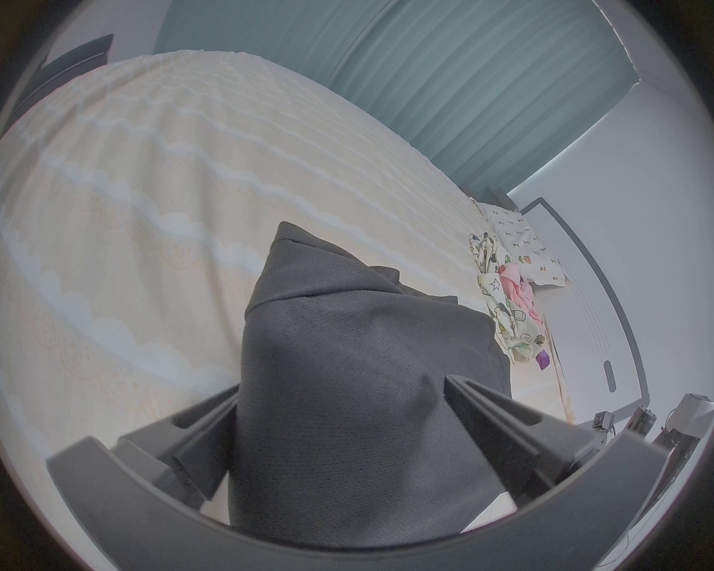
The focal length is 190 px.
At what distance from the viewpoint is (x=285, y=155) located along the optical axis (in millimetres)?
189

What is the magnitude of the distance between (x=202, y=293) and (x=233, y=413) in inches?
2.52

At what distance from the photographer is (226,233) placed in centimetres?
11.0

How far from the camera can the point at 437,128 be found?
106.4 cm

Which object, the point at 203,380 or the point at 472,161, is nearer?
the point at 203,380

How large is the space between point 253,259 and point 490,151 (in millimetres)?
1810

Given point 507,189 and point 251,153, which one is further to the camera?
point 507,189

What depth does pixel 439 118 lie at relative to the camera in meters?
1.000

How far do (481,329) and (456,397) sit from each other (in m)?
0.155

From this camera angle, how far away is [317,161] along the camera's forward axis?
0.722 ft

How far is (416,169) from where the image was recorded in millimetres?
566

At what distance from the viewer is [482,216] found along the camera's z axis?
991 mm

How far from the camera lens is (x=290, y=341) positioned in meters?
0.073

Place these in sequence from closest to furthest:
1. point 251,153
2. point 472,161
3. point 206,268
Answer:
point 206,268 < point 251,153 < point 472,161

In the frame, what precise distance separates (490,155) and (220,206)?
71.72 inches

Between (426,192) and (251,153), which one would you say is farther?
(426,192)

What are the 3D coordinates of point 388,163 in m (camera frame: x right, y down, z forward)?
(0.072, -0.282, 0.395)

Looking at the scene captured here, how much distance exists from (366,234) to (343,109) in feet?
2.105

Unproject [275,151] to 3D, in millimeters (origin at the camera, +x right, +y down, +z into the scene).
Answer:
(-92, -153, 182)

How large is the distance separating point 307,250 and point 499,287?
1.225 feet

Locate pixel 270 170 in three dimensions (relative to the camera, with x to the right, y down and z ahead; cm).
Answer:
(-8.4, -11.3, 16.2)

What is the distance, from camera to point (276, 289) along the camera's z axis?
0.082m

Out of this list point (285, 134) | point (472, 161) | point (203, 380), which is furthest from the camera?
point (472, 161)
